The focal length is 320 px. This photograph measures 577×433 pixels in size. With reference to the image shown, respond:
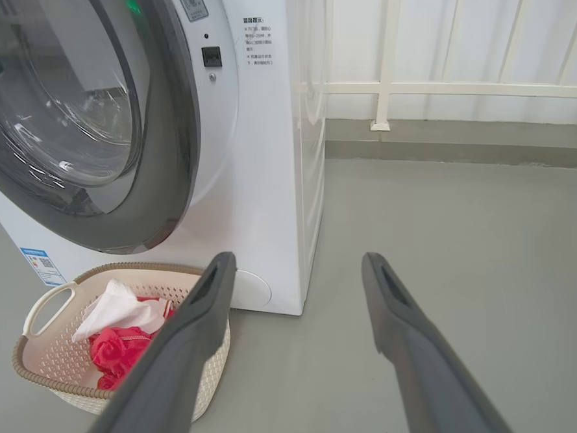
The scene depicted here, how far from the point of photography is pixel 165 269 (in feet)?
1.894

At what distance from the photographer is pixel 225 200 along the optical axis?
1.588 ft

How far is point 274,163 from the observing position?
43.5cm

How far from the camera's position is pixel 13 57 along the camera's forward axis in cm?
45.7

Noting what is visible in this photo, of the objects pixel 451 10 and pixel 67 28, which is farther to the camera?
pixel 451 10

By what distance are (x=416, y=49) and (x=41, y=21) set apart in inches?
47.41

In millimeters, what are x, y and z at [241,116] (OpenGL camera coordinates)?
(-61, 125, -409)

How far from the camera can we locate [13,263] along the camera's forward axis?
2.716 feet

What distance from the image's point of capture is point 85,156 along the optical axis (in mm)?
507

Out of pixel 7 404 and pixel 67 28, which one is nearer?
pixel 67 28

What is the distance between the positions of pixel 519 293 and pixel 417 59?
3.149ft

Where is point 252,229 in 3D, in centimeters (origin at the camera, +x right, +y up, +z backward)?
(-5.8, -2.1, -50.5)

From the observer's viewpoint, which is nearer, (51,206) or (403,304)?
(403,304)

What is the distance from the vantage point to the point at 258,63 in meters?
0.371

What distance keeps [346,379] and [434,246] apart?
0.433 m

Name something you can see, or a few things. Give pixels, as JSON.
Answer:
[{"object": "near-shut washing machine door", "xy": [169, 139]}]

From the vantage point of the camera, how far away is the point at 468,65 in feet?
4.017

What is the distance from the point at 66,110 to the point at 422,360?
0.603 metres
